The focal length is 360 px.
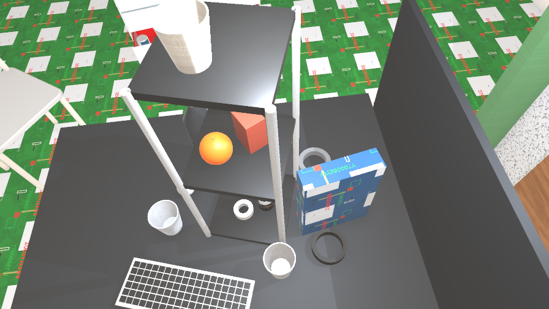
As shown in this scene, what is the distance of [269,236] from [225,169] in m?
0.318

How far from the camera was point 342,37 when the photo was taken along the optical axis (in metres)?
2.579

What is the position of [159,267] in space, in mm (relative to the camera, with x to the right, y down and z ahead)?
(-325, 318, 1008)

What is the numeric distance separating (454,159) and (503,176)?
0.511 feet

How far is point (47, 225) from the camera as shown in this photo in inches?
43.69

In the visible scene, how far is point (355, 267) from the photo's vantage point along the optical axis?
995mm

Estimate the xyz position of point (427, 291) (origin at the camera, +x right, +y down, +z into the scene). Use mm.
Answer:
(406, 364, 952)

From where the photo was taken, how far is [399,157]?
120.0cm

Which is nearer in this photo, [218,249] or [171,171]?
[171,171]

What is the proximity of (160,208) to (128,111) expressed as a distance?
4.764 ft

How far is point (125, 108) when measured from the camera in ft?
7.600

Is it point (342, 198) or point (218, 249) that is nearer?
point (342, 198)

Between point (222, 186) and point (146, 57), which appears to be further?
point (222, 186)

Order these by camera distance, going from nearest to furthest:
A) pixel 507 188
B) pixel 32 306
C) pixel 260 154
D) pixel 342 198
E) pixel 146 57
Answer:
1. pixel 146 57
2. pixel 507 188
3. pixel 260 154
4. pixel 342 198
5. pixel 32 306

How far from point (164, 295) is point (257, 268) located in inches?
10.18

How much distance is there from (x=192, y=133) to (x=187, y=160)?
0.739ft

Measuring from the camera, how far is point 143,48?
2041 millimetres

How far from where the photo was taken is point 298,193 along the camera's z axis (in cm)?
90.9

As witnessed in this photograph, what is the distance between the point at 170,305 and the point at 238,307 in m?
0.183

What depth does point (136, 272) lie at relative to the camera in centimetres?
100.4

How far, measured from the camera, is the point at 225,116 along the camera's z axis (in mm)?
898

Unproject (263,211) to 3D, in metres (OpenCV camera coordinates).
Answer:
(-0.032, 0.173, 1.080)

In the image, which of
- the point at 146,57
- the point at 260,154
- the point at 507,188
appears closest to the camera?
the point at 146,57
